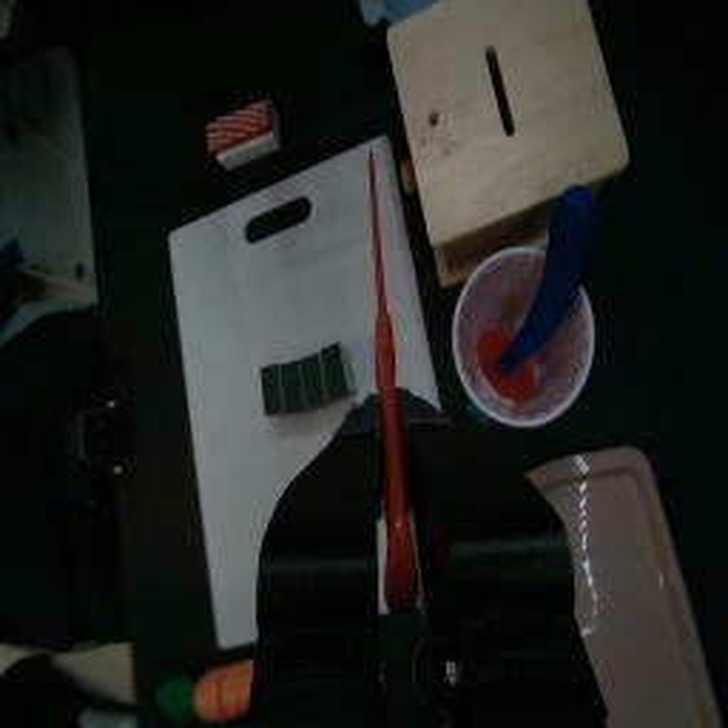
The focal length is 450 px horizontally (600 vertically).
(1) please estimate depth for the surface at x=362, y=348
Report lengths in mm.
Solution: The depth is 445mm.
